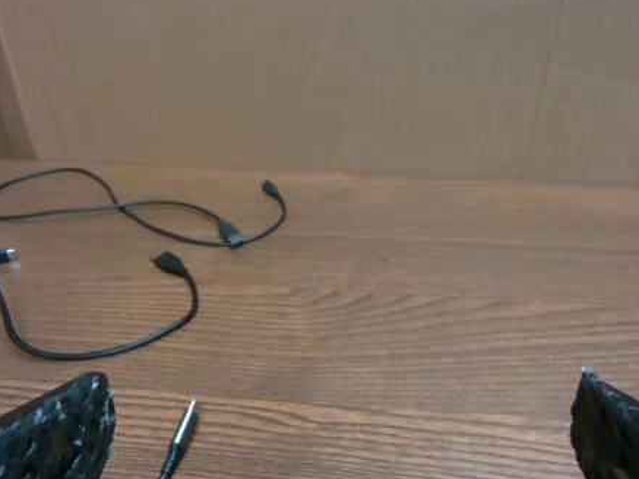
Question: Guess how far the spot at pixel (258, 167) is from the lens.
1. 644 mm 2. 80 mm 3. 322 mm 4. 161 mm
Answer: 1

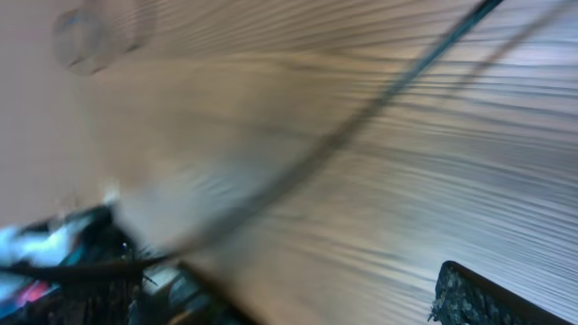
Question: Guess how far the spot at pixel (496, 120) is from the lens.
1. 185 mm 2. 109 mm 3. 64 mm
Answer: 1

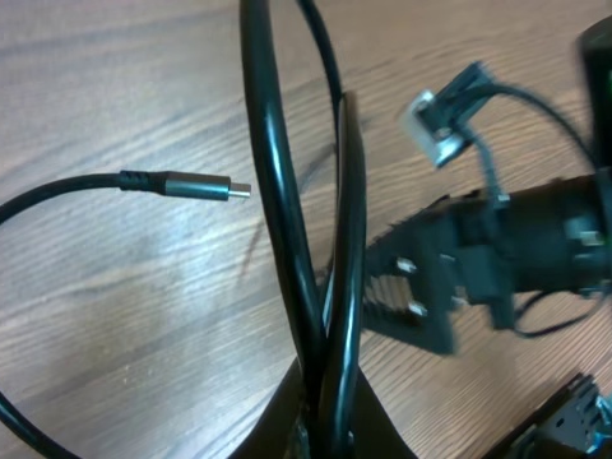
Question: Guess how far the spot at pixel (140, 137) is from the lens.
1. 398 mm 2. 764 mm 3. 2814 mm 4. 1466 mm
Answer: 1

